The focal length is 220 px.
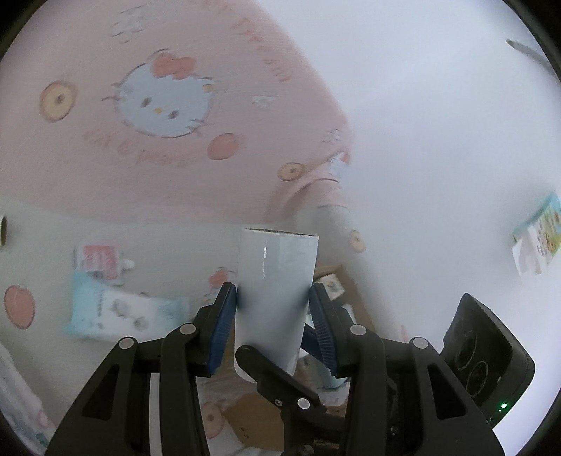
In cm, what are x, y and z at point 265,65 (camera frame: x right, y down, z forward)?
(-2.1, -31.6, 31.1)

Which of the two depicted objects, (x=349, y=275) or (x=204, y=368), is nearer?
(x=204, y=368)

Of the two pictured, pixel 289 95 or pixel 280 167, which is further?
pixel 280 167

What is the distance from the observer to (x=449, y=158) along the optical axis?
476mm

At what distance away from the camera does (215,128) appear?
1.210 feet

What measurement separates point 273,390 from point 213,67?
42.1cm

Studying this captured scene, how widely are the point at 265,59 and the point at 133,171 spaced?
31.5 centimetres

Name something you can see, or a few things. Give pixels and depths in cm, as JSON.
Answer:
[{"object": "blue wipes pack", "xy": [116, 312], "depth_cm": 22.7}, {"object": "white paper roll", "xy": [276, 266], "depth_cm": 10.7}, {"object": "red pouch", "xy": [102, 261], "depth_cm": 24.4}]

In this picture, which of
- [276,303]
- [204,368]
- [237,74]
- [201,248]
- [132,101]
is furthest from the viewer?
[201,248]

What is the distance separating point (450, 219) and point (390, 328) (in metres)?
0.356

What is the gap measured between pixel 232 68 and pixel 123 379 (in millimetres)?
419

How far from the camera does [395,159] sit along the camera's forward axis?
0.554 meters

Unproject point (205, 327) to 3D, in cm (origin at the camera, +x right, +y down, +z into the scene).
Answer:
(-3.0, 3.9, 8.2)

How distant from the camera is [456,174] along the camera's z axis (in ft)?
1.542

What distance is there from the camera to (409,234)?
51.8cm

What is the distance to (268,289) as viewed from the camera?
10.6 centimetres

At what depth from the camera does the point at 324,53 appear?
357mm

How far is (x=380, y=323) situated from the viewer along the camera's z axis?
41.5cm
